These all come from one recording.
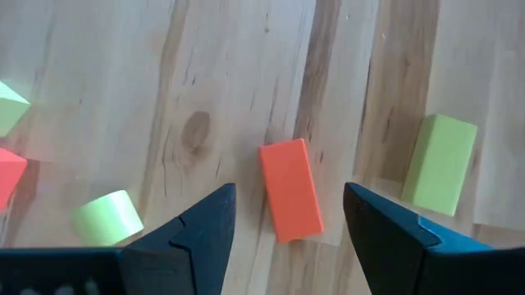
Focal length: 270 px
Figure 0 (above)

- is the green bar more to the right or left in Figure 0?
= left
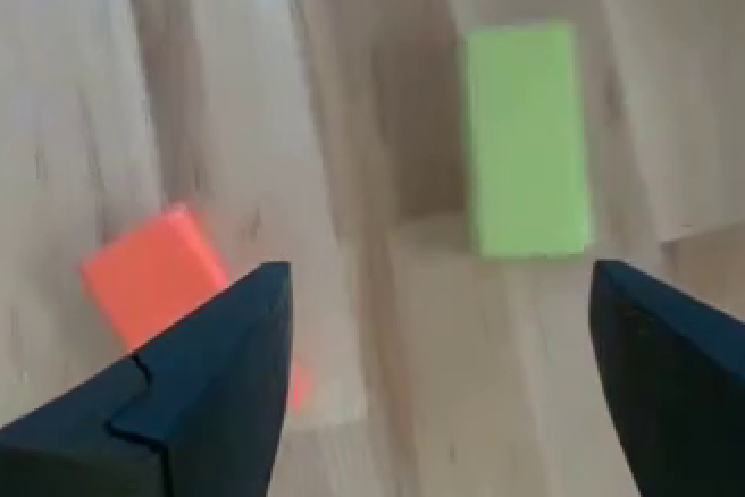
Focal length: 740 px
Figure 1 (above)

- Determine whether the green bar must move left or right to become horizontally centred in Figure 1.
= left
